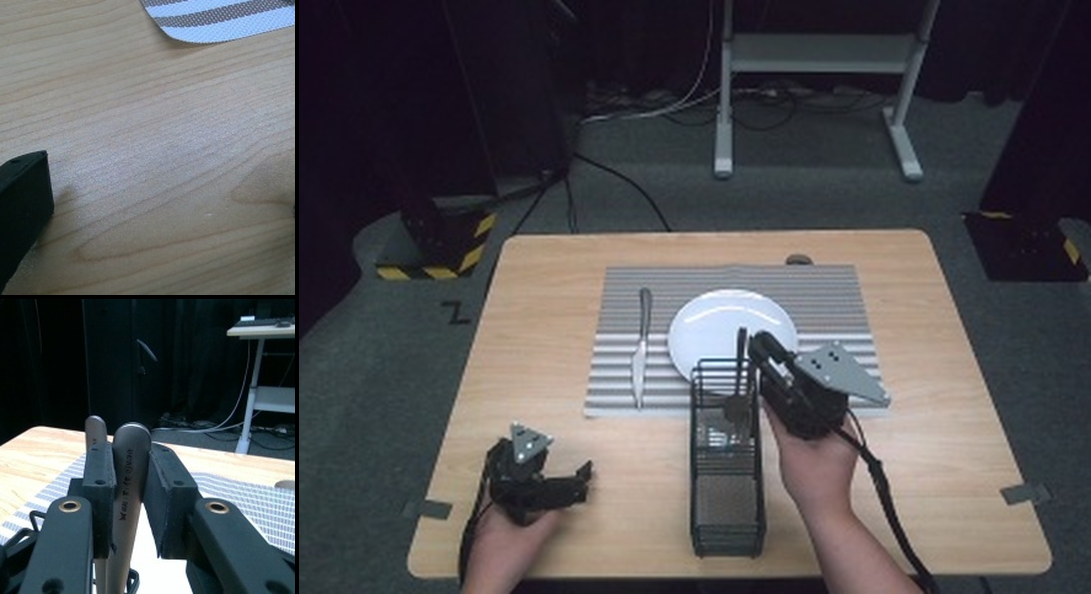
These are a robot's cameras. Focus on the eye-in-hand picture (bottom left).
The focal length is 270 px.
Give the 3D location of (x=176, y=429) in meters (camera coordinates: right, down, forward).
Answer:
(0.207, -0.125, 2.075)

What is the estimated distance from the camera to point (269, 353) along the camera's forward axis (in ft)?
5.603

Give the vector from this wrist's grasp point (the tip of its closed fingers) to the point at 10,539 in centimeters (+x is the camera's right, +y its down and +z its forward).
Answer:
(-16.3, 11.1, 20.1)

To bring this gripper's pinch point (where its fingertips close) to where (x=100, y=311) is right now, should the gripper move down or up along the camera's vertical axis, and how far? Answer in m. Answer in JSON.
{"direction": "up", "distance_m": 0.700}

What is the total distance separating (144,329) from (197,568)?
5.400ft

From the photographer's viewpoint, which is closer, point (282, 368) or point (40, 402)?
point (40, 402)

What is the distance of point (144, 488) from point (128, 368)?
4.772 feet

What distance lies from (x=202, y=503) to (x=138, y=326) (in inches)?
60.62

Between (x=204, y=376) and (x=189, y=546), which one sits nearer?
(x=189, y=546)

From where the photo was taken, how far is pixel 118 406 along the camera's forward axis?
157.7cm

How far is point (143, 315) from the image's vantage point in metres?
1.501

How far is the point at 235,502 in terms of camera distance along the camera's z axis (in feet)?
1.257

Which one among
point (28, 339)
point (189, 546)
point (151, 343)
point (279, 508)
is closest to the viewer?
point (189, 546)

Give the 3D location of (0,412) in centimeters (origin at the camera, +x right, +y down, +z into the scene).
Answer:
(-77.3, -17.9, 130.7)

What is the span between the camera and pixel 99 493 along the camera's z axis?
0.073 meters

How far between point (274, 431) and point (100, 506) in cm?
211.2

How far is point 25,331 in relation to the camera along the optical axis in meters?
1.265

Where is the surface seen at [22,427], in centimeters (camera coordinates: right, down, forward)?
(-72.8, -11.2, 147.1)

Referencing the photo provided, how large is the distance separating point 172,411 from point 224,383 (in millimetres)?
445

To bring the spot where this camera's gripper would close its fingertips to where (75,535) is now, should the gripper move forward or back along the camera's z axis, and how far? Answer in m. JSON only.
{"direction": "back", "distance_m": 0.055}

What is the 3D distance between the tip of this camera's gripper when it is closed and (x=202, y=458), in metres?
0.394

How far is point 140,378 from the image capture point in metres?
1.575

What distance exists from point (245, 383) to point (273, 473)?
1584 mm

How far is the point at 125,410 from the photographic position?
5.218 feet

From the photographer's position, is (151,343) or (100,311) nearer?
(100,311)

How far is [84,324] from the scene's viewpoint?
124.7 centimetres

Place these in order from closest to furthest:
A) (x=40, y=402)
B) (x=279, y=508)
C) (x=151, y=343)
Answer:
(x=279, y=508) → (x=40, y=402) → (x=151, y=343)
